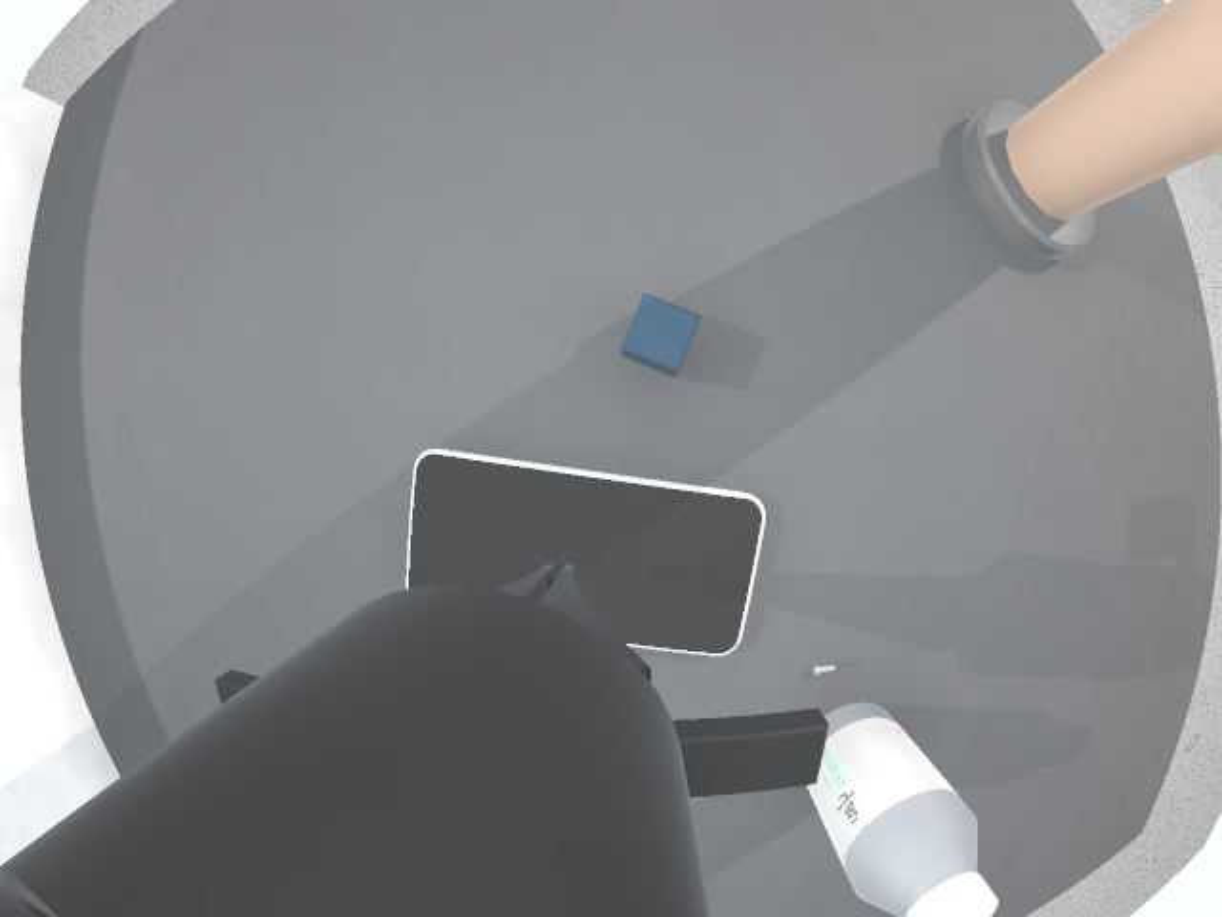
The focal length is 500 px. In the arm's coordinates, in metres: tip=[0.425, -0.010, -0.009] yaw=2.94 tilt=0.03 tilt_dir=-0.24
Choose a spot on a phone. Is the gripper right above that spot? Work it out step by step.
Phone: at (600, 524)
Where the gripper would land: (569, 553)
Gap right in the picture: about 0.013 m
Gap up in the picture: about 0.012 m
Picture right, in the arm's axes = (cos(yaw), sin(yaw)) = (cos(2.94), sin(2.94)) = (-0.980, 0.200)
Picture up, in the arm's axes = (-sin(yaw), cos(yaw)) = (-0.200, -0.980)
Move = gap right * picture right + gap up * picture up = 0.013 * (-0.980, 0.200) + 0.012 * (-0.200, -0.980) = (-0.015, -0.009) m
New position = tip + move = (0.425, -0.010) + (-0.015, -0.009) = (0.410, -0.019) m
Length of the move = sqrt((-0.015)^2 + (-0.009)^2) = 0.017 m
Lined up (within 0.02 m)? 0.017 < 0.02, so yes
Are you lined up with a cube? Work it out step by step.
Cube: at (659, 335)
Where the gripper would land: (569, 553)
Gap right in the picture: about 0.034 m
Gap up in the picture: about 0.082 m
Picture right, in the arm's axes = (cos(yaw), sin(yaw)) = (cos(2.94), sin(2.94)) = (-0.980, 0.200)
Picture up, in the arm's axes = (-sin(yaw), cos(yaw)) = (-0.200, -0.980)
Move = gap right * picture right + gap up * picture up = 0.034 * (-0.980, 0.200) + 0.082 * (-0.200, -0.980) = (-0.050, -0.074) m
New position = tip + move = (0.425, -0.010) + (-0.050, -0.074) = (0.375, -0.084) m
Length of the move = sqrt((-0.050)^2 + (-0.074)^2) = 0.089 m
Lined up (within 0.02 m)? 0.089 >= 0.02, so no
